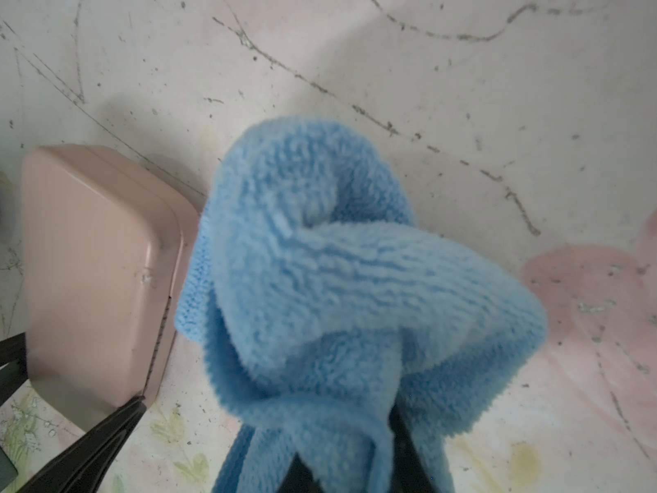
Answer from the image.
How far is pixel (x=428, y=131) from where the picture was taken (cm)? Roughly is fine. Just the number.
10
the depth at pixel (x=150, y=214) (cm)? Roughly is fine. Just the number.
12
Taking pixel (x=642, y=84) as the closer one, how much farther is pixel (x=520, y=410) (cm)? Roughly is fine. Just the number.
4
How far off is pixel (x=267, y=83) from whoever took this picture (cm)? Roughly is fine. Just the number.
12
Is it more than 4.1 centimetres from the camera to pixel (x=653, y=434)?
yes
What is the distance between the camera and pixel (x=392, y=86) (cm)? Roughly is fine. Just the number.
10
